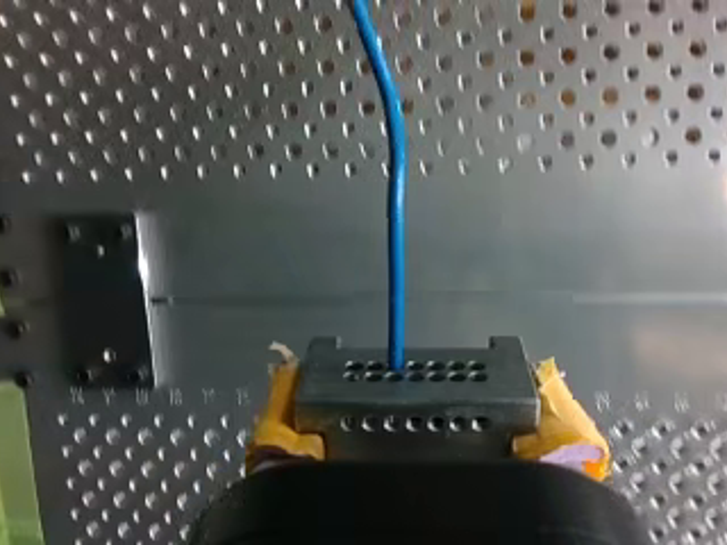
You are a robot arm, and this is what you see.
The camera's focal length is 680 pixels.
[request] How much distance separates the camera from the surface at (541, 173)?
[reply] Maybe 343 mm.
[request] Report the point-to-point distance between the surface at (17, 82) and the surface at (291, 160).
[reply] I'd say 154 mm.
[request] Now determine: the surface at (35, 359) or the surface at (673, 191), which is farther from the camera?
[reply] Farther: the surface at (35, 359)
[request] How far back from the lens is the surface at (291, 160)?
[reply] That's 364 mm.
